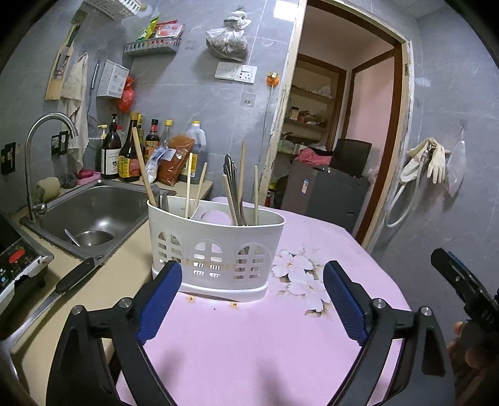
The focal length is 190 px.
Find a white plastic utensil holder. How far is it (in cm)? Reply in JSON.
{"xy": [224, 261], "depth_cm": 23.4}
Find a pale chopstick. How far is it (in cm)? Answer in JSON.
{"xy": [187, 209], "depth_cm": 26.6}
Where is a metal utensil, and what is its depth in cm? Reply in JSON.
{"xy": [90, 265], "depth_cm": 20.7}
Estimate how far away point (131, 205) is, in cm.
57.4
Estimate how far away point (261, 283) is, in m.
0.269
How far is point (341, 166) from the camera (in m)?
1.477
